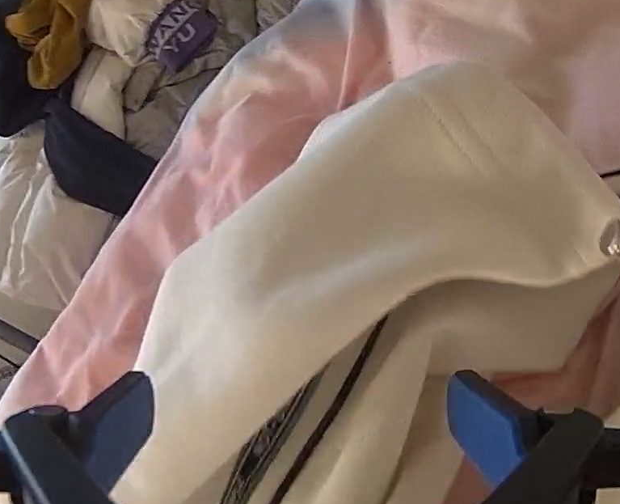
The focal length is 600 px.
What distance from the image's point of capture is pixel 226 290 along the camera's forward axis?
0.603ft

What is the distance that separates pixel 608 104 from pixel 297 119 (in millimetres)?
182

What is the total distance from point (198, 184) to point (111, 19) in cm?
59.8

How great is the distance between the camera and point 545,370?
20.3 cm

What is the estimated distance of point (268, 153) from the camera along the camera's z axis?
348 millimetres

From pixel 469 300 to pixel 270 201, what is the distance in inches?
2.76

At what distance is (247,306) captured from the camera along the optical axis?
17.8 cm

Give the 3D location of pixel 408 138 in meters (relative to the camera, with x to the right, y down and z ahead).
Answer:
(0.028, -0.032, 0.168)

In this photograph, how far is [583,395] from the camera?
0.199m

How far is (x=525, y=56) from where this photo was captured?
0.264 metres

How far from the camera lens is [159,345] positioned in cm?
20.4

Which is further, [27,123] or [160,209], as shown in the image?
[27,123]

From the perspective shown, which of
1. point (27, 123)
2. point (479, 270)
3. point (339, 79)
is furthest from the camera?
point (27, 123)

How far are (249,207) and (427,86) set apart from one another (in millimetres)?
66

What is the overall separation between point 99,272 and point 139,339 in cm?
7.1

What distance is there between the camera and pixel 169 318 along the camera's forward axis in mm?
203

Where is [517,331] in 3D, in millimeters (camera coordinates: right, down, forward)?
(70, 27, 194)

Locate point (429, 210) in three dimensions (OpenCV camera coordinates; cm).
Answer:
(3.3, -1.1, 16.5)

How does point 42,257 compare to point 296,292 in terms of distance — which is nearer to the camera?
point 296,292

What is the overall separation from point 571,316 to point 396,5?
217 mm

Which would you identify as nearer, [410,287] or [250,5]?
[410,287]

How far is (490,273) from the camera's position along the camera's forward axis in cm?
15.9

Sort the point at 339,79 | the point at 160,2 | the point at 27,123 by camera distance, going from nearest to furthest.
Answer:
the point at 339,79
the point at 160,2
the point at 27,123
